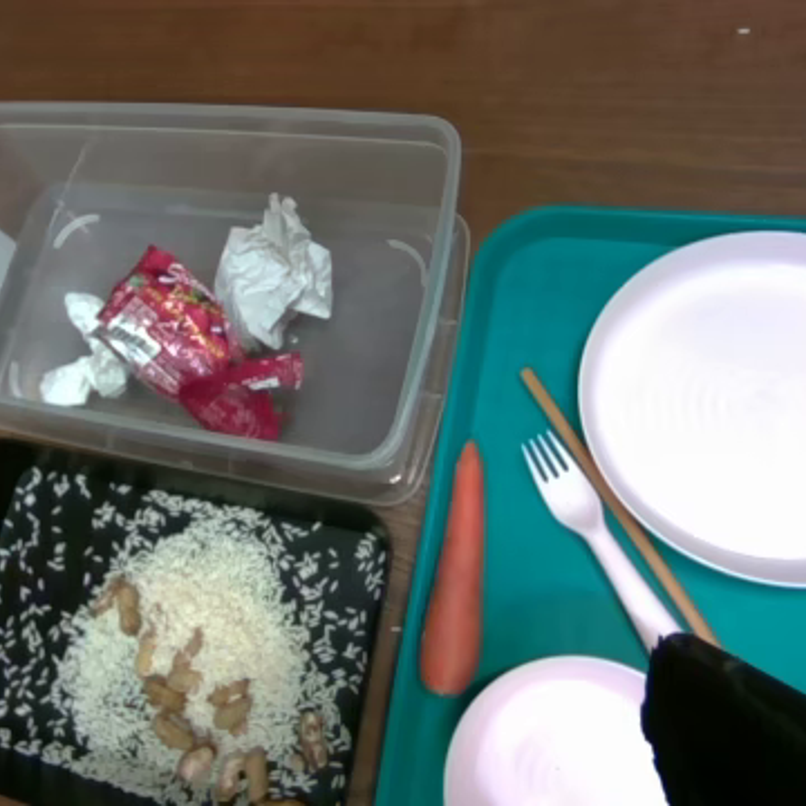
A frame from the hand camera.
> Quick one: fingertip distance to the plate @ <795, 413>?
37.7 cm
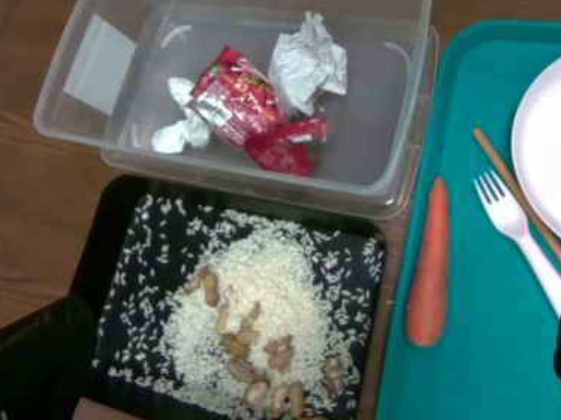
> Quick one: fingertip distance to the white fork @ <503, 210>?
32.0 cm
